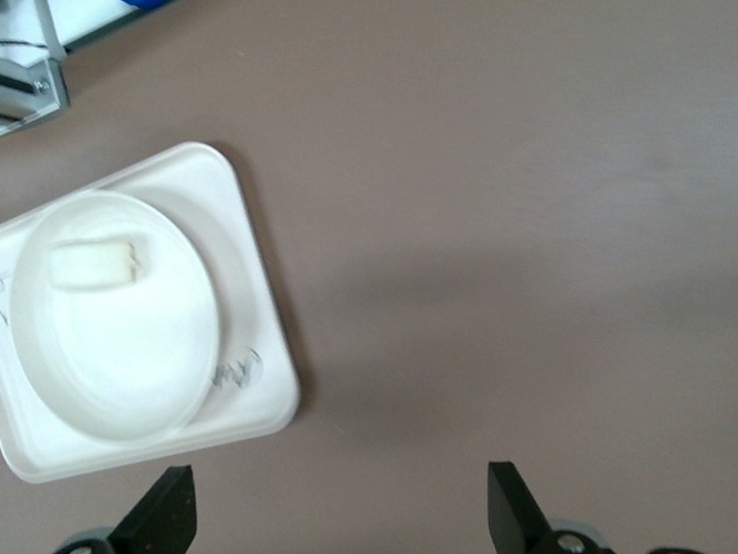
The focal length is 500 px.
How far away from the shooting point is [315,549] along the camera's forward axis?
14.87 inches

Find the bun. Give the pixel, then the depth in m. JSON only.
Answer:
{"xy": [90, 265], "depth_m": 0.381}

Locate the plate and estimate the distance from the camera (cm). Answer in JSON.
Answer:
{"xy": [115, 355], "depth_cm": 41.6}

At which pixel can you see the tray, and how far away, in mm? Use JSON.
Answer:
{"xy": [255, 252], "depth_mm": 368}

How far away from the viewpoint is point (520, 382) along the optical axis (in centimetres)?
32.4

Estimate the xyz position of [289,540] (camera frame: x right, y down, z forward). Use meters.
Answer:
(-0.062, 0.207, 0.384)

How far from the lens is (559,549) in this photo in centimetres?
10.0

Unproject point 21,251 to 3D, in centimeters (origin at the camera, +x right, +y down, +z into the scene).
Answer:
(-28.6, -2.1, 40.9)

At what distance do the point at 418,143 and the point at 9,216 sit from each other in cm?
36.3

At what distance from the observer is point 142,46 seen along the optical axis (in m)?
0.387

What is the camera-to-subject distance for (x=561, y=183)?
30.8cm

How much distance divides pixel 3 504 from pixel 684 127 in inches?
25.64

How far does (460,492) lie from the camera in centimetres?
34.2

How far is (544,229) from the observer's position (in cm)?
31.3

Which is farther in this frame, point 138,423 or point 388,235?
point 138,423

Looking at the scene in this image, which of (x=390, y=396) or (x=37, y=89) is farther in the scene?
(x=37, y=89)

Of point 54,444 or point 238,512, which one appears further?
point 54,444

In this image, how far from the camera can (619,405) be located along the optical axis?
308 millimetres

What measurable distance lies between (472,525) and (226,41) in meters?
0.388

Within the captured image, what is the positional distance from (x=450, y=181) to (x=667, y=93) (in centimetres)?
13.4
